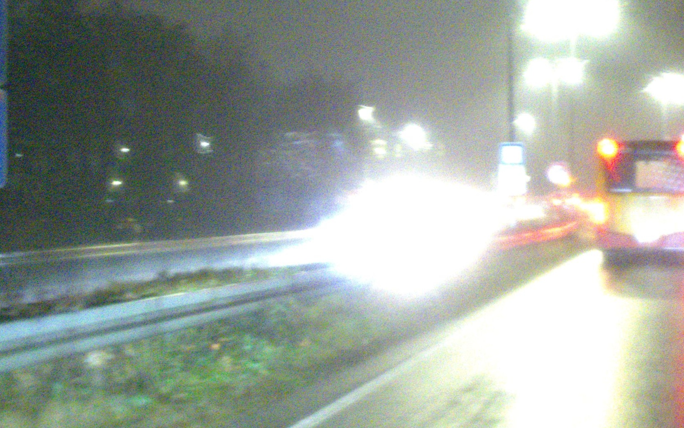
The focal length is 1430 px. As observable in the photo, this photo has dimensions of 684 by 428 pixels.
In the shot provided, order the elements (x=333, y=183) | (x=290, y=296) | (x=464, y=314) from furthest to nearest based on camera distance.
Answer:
(x=333, y=183)
(x=464, y=314)
(x=290, y=296)

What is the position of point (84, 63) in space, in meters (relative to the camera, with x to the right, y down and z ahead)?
(-1.58, -0.91, 8.74)

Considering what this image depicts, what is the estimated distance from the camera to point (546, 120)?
3715 centimetres

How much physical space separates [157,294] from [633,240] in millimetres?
25124

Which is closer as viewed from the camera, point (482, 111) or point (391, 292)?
point (391, 292)

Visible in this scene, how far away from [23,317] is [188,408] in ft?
5.45

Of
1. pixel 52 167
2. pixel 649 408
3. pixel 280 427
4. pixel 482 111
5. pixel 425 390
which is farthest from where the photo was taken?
pixel 482 111

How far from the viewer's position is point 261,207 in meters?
61.5

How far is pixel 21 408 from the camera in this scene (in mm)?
9054

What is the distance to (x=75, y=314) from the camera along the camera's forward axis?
972 cm

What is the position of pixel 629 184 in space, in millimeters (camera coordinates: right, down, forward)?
(7053, -710, 35090)

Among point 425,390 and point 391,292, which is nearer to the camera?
point 425,390

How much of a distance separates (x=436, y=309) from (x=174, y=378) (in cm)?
869

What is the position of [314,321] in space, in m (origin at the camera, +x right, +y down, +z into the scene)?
(-0.30, 1.14, 15.34)

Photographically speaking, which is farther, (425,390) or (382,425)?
(425,390)

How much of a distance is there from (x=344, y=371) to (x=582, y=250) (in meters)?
31.4

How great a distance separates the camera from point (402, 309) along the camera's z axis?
18542 millimetres

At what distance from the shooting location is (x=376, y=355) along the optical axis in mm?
13898

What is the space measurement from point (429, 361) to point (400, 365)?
73cm

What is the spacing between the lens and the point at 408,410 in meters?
10.4

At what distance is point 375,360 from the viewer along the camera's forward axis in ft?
44.3

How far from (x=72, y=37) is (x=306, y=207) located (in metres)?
53.1

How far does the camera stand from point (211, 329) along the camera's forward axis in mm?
12306
